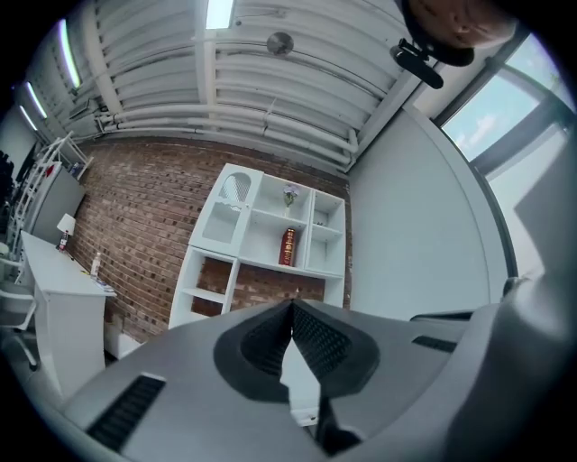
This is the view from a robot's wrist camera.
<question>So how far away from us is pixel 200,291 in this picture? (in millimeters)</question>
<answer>713 millimeters from the camera.</answer>
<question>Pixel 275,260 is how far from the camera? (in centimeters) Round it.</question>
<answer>103 centimeters from the camera.</answer>
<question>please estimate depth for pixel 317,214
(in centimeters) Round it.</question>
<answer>About 126 centimeters.</answer>
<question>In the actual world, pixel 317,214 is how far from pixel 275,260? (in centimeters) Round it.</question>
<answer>roughly 59 centimeters</answer>
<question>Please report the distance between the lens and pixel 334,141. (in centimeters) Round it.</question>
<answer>Looks like 119 centimeters.</answer>
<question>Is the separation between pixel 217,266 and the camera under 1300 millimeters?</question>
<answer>Yes.</answer>
